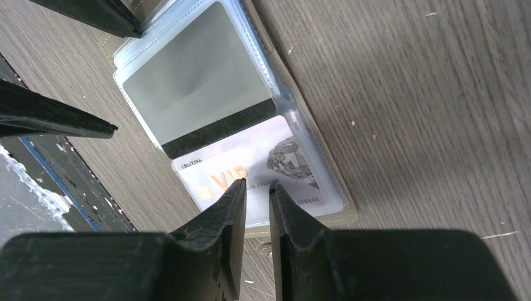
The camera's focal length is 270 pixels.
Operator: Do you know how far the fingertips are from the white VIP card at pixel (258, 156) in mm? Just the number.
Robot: 18
